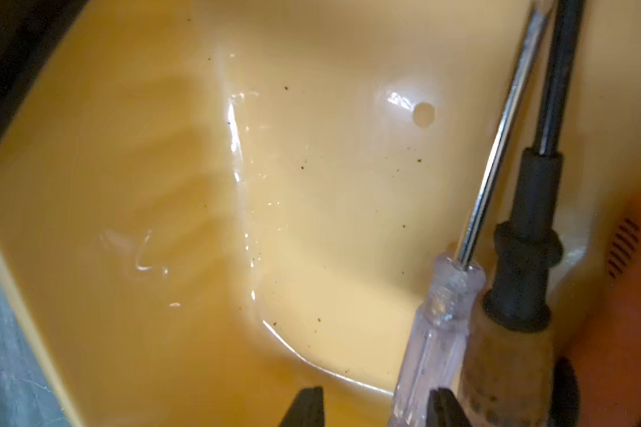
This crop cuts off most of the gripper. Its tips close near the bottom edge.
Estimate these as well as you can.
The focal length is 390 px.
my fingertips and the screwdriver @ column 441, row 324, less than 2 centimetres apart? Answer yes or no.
no
